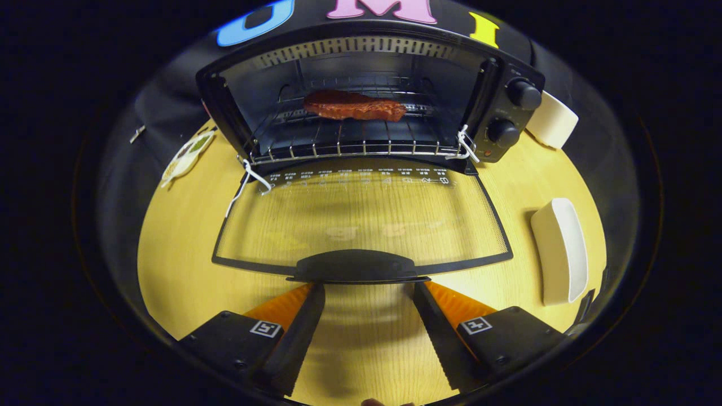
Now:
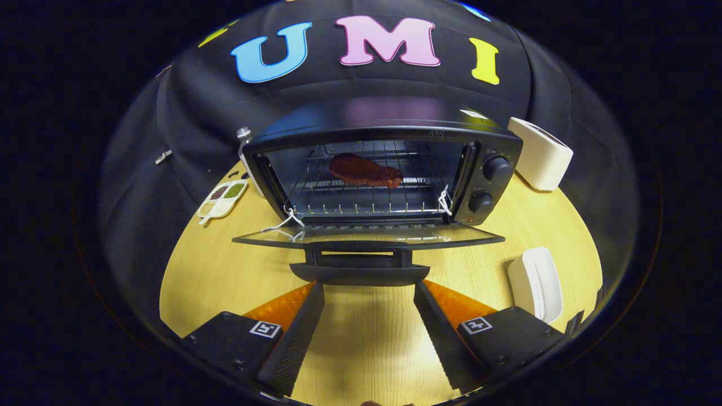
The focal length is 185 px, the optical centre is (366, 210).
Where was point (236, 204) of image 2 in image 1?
[199, 157]
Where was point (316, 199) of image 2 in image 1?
[289, 135]
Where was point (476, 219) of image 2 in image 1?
[495, 151]
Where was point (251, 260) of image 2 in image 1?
[209, 218]
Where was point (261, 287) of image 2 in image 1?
[220, 251]
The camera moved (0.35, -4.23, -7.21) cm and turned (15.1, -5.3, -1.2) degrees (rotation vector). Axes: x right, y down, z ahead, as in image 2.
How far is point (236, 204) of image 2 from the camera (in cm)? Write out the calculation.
Same point in image 1: (199, 157)
Lens distortion: too large to triangulate
Estimated depth ~ 38.4 cm
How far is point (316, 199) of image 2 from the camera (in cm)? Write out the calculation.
Same point in image 1: (289, 135)
Lens distortion: too large to triangulate
Estimated depth ~ 33.1 cm
